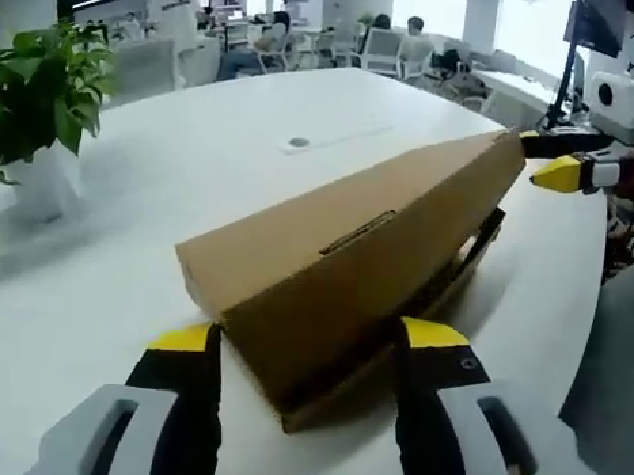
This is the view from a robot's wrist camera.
I need to know which of the point at 486,190 and the point at 166,27 is farther from the camera.
1: the point at 166,27 2: the point at 486,190
1
Estimate the true distance between the point at 296,164 and the point at 367,31.
1: 1.33m 2: 2.82m
2
Estimate the distance that separates the point at 372,79 and the point at 341,299.
1: 1.12m 2: 2.27m
1
Depth reading at the point at 341,299?
1: 0.10m 2: 0.06m
1
